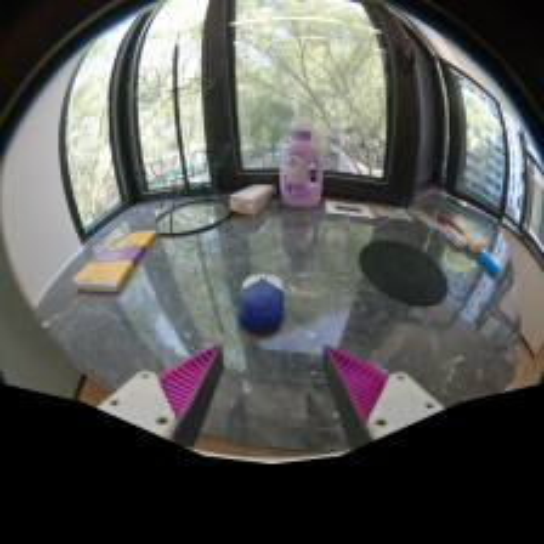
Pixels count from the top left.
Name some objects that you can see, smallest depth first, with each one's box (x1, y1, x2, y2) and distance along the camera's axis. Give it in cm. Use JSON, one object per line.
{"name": "blue computer mouse", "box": [238, 274, 284, 330], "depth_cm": 27.5}
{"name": "yellow book", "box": [73, 260, 134, 291], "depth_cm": 36.6}
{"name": "round black mat", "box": [359, 240, 447, 306], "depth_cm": 37.2}
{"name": "yellow book", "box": [109, 231, 158, 250], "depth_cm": 49.0}
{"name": "small white box", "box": [231, 185, 274, 216], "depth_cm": 56.8}
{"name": "purple detergent bottle", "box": [279, 119, 323, 206], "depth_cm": 59.0}
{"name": "white card", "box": [325, 199, 376, 219], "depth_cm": 62.7}
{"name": "black wire stand", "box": [155, 143, 231, 238], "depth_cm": 79.2}

